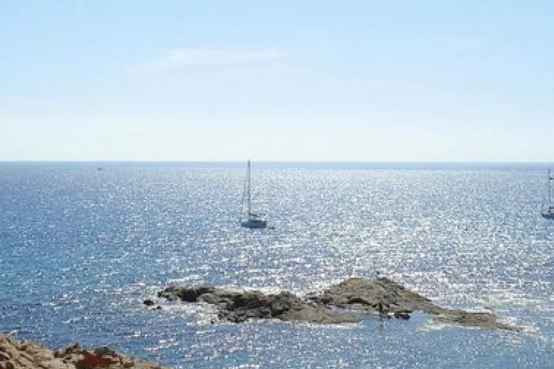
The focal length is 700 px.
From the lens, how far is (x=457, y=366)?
59.8m

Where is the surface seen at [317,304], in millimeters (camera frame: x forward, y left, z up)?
(78820, -4421, -13503)

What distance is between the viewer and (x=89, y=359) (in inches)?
1111

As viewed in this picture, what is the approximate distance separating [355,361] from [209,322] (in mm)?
16177

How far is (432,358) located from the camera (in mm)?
61856

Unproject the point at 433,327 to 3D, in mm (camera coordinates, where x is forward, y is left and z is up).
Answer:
(71711, -15447, -14398)

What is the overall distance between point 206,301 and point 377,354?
73.8 ft

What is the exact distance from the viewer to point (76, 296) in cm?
7511

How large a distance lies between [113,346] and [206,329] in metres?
11.6

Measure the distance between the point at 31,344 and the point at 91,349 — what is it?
26521mm

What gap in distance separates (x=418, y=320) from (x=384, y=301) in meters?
6.17

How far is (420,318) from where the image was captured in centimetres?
7544

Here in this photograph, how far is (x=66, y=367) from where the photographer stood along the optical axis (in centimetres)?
2517

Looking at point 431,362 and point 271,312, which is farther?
point 271,312

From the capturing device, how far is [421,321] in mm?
74405

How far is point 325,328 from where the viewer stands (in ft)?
230

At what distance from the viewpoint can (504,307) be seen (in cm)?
8192

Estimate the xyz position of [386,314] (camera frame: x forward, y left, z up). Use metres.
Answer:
(76.14, -11.53, -14.00)

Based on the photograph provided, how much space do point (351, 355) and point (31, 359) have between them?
42158mm
